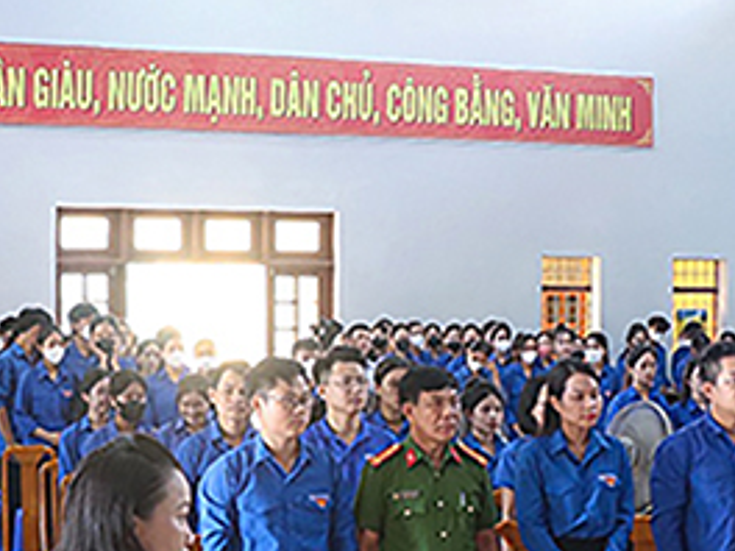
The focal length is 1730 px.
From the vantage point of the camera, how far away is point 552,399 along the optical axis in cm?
669

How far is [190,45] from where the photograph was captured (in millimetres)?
16419

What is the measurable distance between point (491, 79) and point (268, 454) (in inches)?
472

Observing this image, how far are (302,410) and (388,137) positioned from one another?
1143 centimetres

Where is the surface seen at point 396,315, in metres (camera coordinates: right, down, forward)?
(0.29, 0.40, 17.05)

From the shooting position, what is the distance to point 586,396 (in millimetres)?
6317

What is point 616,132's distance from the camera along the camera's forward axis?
1778 centimetres

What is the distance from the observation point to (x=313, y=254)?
1704cm

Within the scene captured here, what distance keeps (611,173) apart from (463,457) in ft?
40.1

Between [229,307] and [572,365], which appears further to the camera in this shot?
[229,307]

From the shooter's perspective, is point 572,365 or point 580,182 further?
point 580,182

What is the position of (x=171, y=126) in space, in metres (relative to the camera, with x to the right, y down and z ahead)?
(-1.78, -1.35, 16.33)

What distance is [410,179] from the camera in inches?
675

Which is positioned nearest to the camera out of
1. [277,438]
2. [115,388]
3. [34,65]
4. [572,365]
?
[277,438]

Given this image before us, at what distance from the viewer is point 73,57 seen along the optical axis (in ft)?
52.4

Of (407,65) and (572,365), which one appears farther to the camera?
(407,65)

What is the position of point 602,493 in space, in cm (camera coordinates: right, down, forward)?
(89, 83, 648)

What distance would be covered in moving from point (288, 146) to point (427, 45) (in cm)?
174

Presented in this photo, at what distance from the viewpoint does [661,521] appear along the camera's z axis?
6237mm

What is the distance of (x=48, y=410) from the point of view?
41.2ft

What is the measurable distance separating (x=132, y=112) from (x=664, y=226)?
5.59 metres

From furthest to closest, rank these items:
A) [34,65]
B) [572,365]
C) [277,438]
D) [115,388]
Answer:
[34,65] > [115,388] > [572,365] > [277,438]

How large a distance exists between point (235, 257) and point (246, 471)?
36.5 ft
